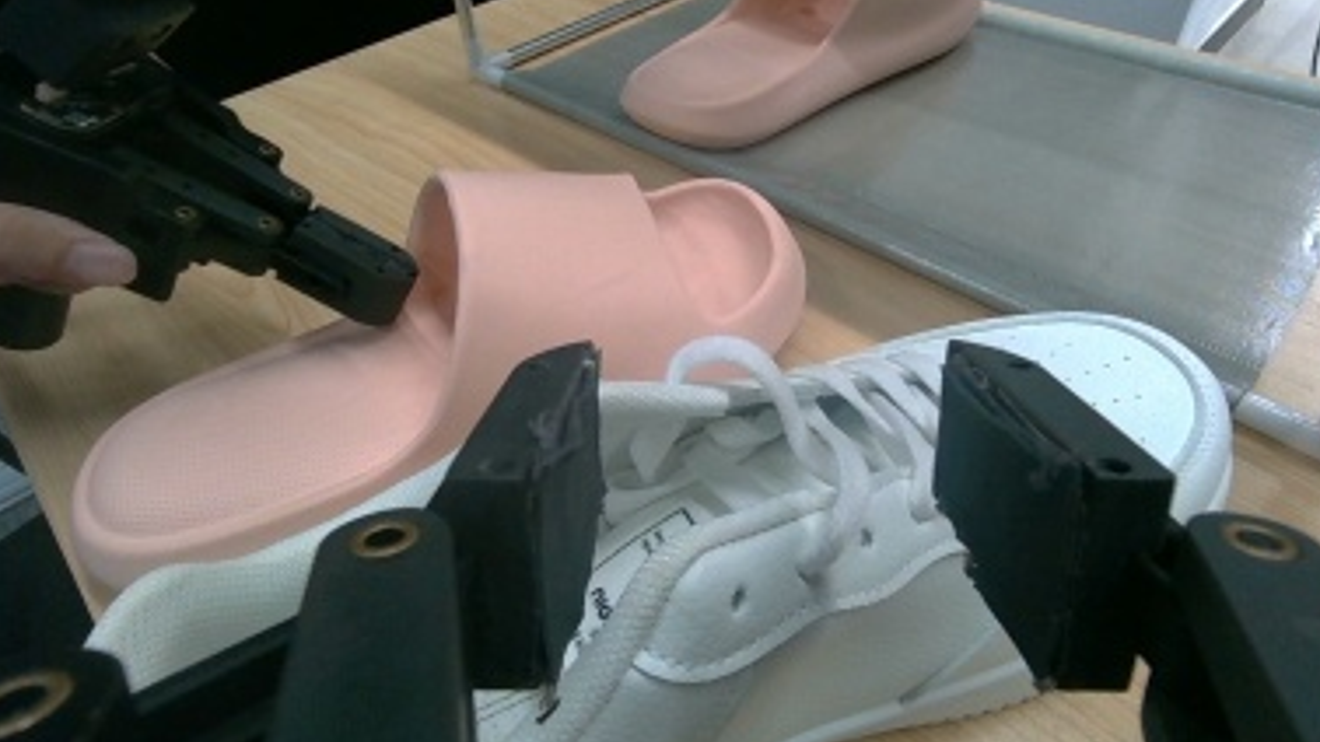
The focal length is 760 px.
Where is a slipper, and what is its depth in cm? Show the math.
Pixel: (565, 260)
Edges: (86, 463), (765, 201)
Apparent size = sqrt((765 - 86)^2 + (463 - 201)^2) = 728 px
Physical size ≈ 24.7 cm
Distance from the camera = focal length * physical size / apparent size = 760 * 24.7 / 728 = 25.8 cm
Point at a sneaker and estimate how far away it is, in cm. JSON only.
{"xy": [793, 631], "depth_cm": 12.7}
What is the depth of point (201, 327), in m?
0.33
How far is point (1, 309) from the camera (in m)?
0.26
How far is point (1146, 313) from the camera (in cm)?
29.8
